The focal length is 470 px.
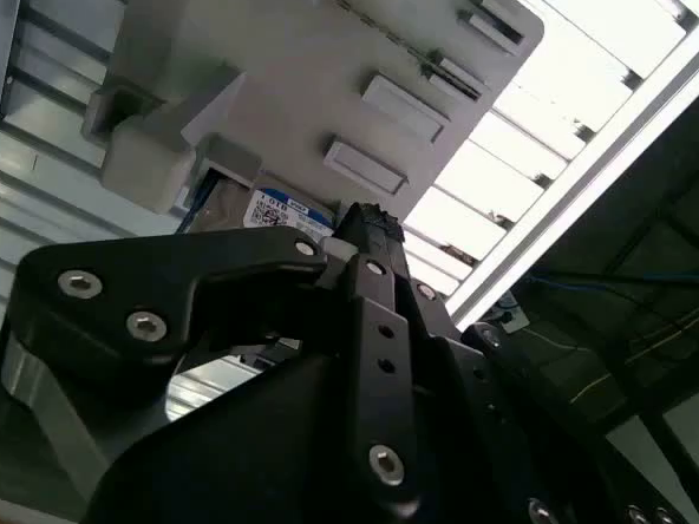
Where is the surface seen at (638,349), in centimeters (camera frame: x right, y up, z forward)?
(89.5, -27.3, 145.9)

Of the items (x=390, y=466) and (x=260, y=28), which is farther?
(x=260, y=28)

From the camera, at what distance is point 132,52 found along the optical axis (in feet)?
0.913

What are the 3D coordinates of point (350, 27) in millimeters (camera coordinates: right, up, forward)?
(0, 137, 273)

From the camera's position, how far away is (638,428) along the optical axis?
1.552 m

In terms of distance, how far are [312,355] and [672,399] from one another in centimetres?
180.3

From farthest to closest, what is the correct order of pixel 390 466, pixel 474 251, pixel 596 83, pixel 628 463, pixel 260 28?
pixel 474 251, pixel 596 83, pixel 260 28, pixel 628 463, pixel 390 466

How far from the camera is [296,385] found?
81mm

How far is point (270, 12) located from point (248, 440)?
10.48 inches

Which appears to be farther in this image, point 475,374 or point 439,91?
point 439,91

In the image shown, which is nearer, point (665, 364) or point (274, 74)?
point (274, 74)

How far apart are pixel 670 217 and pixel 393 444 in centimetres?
140.9

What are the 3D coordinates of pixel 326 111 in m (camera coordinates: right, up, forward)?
(-0.015, 0.096, 0.298)

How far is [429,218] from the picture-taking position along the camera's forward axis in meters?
0.348

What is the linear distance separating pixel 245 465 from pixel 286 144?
27.0cm

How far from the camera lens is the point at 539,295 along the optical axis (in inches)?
53.25

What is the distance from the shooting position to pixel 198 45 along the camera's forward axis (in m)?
0.277

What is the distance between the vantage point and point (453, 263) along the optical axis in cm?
37.1

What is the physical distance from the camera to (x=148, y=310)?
0.073 meters

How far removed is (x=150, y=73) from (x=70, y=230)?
0.482 ft

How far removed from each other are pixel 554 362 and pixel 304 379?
5.284 feet

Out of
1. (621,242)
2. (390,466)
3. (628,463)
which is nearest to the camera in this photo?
(390,466)

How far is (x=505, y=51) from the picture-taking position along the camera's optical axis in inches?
10.39
